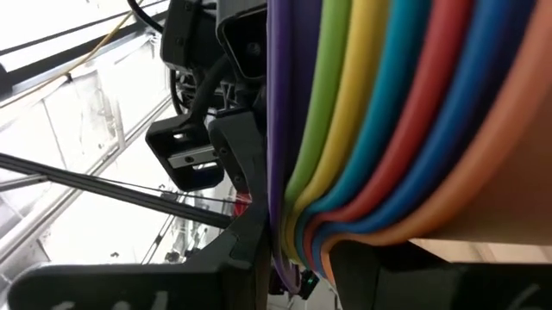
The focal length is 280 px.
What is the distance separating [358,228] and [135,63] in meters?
3.898

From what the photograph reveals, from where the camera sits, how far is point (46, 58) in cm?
139.7

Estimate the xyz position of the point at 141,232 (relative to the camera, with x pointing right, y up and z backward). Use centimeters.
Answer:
(-199.6, -116.1, -420.6)

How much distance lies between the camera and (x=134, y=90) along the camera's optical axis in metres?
3.464

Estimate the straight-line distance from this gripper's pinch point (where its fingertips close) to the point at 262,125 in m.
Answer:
0.079

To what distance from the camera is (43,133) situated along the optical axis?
8.174ft

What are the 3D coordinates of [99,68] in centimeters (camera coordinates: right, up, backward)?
(-163.0, 82.7, -260.5)

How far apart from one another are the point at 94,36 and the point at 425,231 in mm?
2106

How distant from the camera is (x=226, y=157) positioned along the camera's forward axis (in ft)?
0.628

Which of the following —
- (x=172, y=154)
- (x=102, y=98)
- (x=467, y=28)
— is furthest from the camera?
(x=102, y=98)

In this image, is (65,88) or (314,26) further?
(65,88)

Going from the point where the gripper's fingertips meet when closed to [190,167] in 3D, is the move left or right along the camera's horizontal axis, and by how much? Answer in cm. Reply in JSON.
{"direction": "left", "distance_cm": 7.3}

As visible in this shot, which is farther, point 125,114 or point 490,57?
point 125,114

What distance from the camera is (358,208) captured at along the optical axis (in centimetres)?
6.7

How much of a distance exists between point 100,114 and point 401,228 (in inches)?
142.12

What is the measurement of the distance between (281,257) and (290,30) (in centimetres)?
7.0

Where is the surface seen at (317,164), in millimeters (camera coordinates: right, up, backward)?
(11, -2, -70)

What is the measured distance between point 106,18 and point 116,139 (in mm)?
1689

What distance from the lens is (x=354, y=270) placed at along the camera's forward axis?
74 mm

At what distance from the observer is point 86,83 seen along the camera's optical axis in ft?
9.029

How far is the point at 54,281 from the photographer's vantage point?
0.113 ft

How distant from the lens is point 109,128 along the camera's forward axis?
3.205 m

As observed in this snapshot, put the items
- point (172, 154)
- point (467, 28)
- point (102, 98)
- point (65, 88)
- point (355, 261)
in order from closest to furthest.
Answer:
point (467, 28) → point (355, 261) → point (172, 154) → point (65, 88) → point (102, 98)

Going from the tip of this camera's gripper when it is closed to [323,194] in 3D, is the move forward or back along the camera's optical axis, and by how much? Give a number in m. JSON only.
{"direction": "back", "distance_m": 0.035}

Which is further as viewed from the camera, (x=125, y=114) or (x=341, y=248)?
(x=125, y=114)

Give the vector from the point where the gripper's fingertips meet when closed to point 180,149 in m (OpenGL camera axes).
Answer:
(-0.077, 0.023, -0.091)
